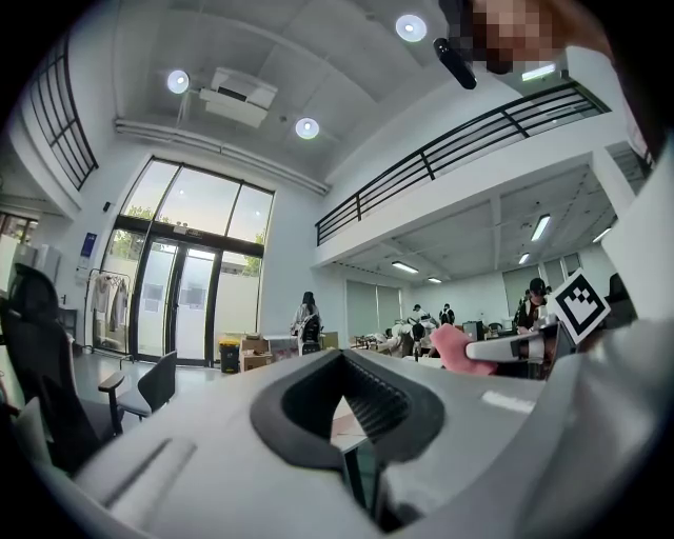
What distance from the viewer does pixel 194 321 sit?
7.286 ft

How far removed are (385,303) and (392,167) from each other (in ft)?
13.423

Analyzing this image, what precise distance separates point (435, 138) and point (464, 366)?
10.372 ft

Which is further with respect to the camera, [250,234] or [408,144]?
[250,234]

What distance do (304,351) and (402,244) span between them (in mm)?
2601

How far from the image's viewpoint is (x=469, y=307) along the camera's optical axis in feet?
14.775

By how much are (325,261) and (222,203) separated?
2654 mm

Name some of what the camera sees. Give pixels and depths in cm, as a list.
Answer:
- cloth (454,347): 18.8 cm

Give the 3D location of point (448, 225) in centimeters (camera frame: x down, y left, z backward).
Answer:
(-79.2, -183.4, -232.9)

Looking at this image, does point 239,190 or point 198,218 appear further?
point 239,190

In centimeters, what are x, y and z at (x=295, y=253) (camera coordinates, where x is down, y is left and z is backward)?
(-44.4, 99.3, -354.3)

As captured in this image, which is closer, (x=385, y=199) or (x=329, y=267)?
(x=385, y=199)

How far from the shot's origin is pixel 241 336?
267.6 cm

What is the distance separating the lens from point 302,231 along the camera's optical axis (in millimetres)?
3765

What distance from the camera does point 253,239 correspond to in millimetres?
3227

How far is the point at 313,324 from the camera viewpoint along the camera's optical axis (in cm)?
231.2

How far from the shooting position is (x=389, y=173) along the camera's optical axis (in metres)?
2.470

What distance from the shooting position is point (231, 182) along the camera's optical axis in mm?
3066
